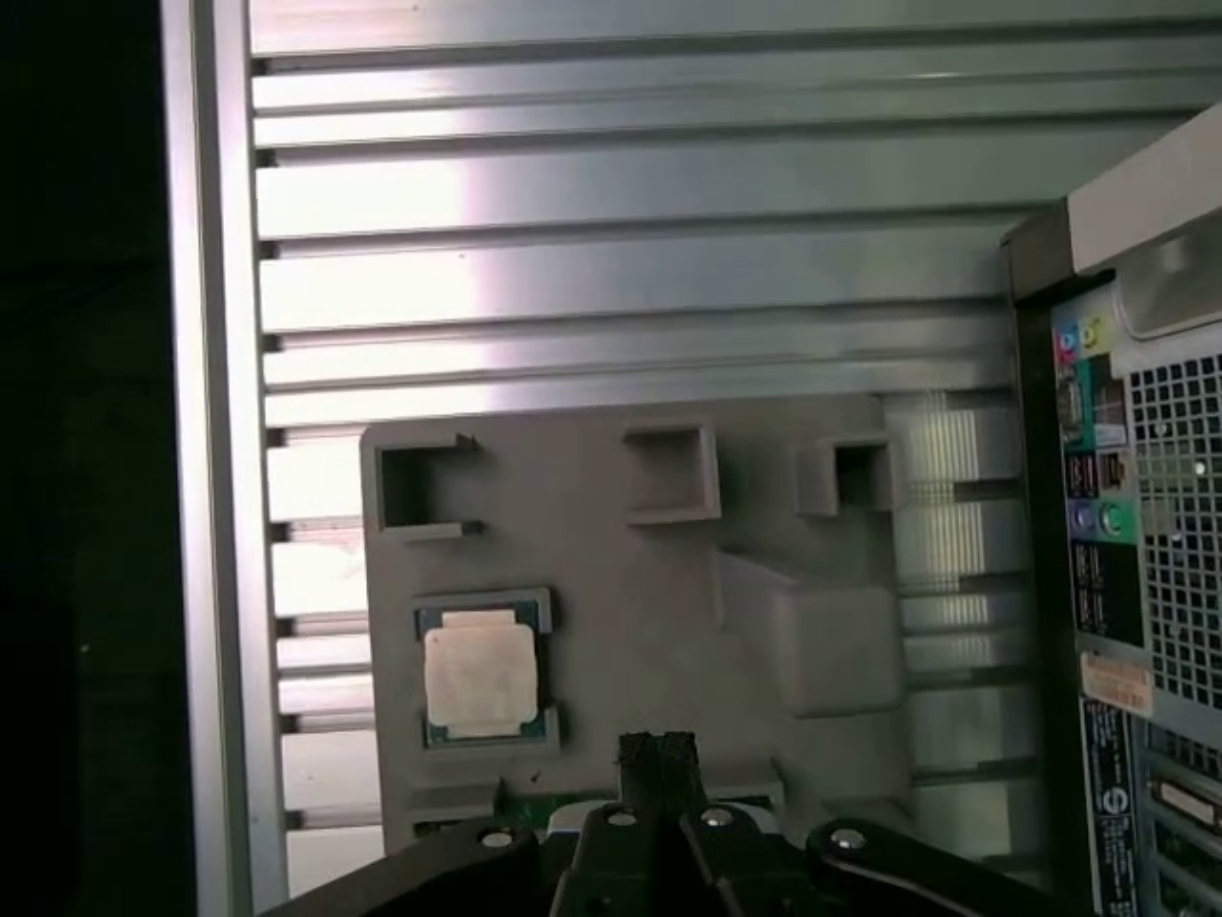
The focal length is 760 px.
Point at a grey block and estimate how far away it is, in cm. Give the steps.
Location: (829, 644)
Edges: (790, 711), (818, 584)
Apparent size = sqrt((818 - 790)^2 + (711 - 584)^2) = 130 px
Real size: about 3.0 cm
Depth = focal length * real size / apparent size = 760 * 3.0 / 130 = 17.5 cm
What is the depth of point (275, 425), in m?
0.32
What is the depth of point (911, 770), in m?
0.32
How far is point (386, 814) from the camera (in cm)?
30.6
